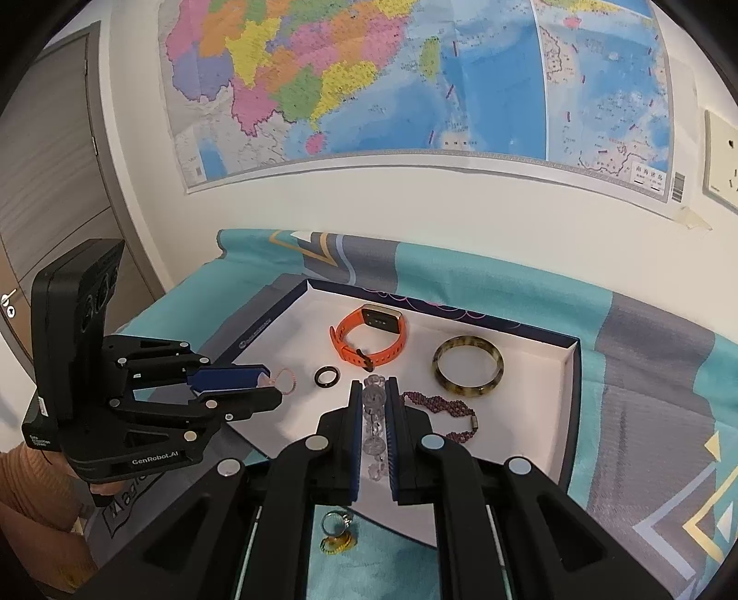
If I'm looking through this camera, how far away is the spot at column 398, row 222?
about 0.33 meters
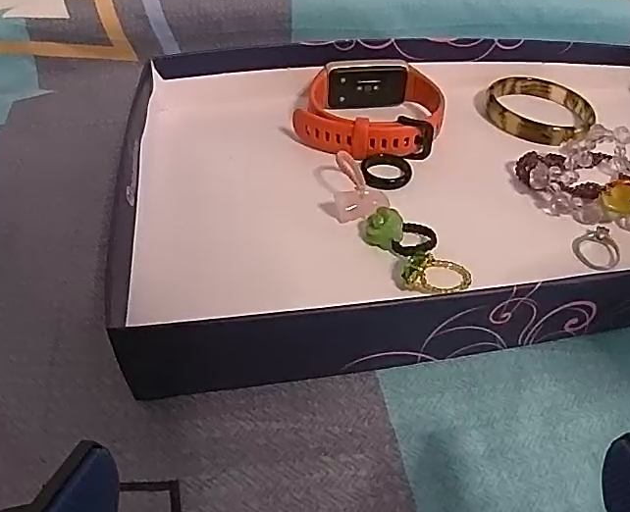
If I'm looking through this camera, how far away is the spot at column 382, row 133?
about 0.26 meters
